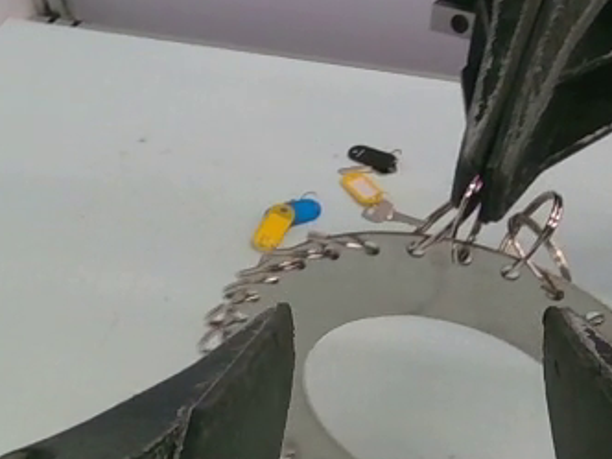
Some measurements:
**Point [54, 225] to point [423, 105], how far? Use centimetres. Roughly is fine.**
37 centimetres.

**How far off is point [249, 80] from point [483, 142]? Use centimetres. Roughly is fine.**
64 centimetres.

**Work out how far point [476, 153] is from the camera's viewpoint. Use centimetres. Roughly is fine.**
16 centimetres.

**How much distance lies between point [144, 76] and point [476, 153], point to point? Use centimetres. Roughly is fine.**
68 centimetres.

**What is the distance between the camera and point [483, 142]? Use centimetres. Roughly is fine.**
16 centimetres.

